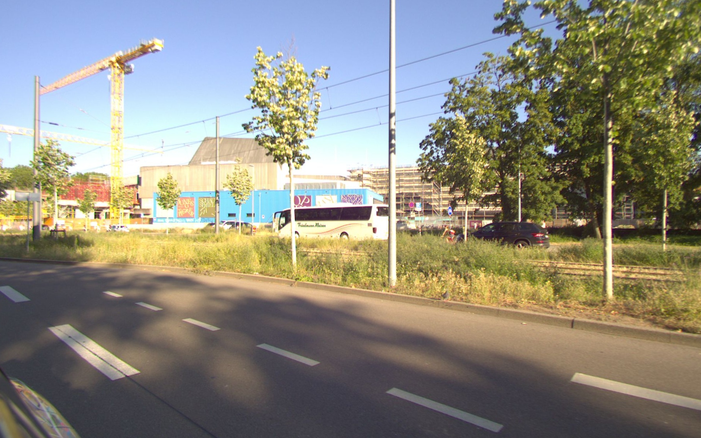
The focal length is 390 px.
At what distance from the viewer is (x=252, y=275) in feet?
32.3

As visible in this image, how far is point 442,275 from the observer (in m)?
8.06

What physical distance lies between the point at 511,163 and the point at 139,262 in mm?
25168

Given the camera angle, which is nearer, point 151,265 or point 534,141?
point 151,265

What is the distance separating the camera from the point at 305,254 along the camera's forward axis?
12164 mm

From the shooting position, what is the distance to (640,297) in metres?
6.37

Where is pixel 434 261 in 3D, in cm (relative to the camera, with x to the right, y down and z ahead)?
(198, 97, 910)

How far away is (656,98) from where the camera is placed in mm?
5302

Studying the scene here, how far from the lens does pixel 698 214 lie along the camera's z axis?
2800cm

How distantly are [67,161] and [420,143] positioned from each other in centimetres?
2387

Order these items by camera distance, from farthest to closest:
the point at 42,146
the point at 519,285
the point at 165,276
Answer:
1. the point at 42,146
2. the point at 165,276
3. the point at 519,285

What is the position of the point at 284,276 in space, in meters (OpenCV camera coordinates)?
(-1.64, 1.37, 9.61)

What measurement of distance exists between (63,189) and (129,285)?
52.0 ft

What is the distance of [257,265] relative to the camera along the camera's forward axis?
1135 cm

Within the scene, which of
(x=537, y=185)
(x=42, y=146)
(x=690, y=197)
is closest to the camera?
(x=42, y=146)

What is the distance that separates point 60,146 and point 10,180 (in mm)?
11105

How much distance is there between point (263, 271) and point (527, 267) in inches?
268

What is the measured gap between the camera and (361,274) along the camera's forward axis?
9.16m

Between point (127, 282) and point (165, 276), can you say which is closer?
point (127, 282)

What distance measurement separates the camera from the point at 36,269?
13.7 meters

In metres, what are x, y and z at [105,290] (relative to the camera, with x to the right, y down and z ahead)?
(-5.53, 1.56, 8.80)

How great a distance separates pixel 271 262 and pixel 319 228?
23367 millimetres

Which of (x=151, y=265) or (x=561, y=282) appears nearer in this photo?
(x=561, y=282)
